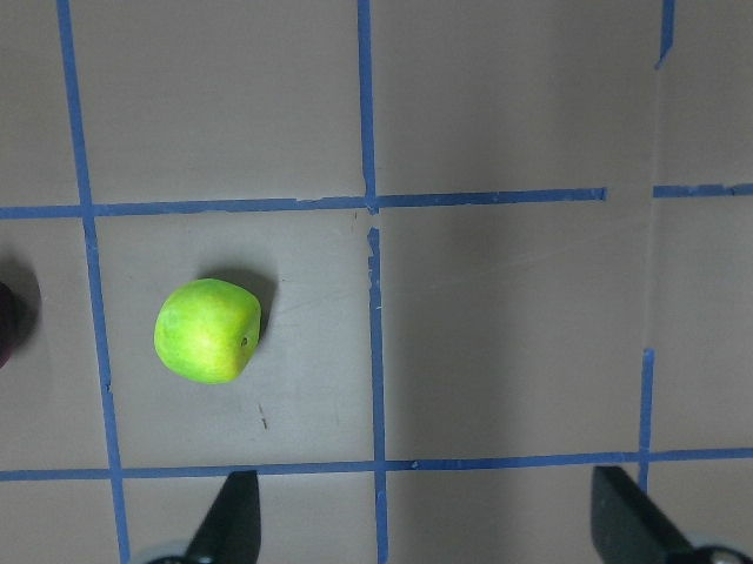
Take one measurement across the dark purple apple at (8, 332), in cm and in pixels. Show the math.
Physical span ≈ 5.8 cm
Endpoints: (8, 288), (8, 357)
Span in the image = 357 - 288 = 69 px
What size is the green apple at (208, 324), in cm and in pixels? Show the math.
Physical span ≈ 7.7 cm
Endpoints: (191, 378), (223, 281)
Span in the image = √((223 - 191)² + (378 - 281)²) = 102 px
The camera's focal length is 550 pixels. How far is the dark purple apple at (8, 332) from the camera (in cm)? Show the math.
Depth = focal length × physical span / span in the image = 550 × 5.8 / 69 = 46.2 cm
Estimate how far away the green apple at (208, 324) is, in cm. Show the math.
Depth = focal length × physical span / span in the image = 550 × 7.7 / 102 = 41.5 cm
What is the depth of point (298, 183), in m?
0.46
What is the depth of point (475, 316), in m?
0.47
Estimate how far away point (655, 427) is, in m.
0.49
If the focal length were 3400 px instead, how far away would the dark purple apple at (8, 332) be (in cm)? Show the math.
Depth = focal length × physical span / span in the image = 3400 × 5.8 / 69 = 285.8 cm
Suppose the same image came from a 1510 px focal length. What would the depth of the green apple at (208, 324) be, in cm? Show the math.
Depth = focal length × physical span / span in the image = 1510 × 7.7 / 102 = 114.0 cm
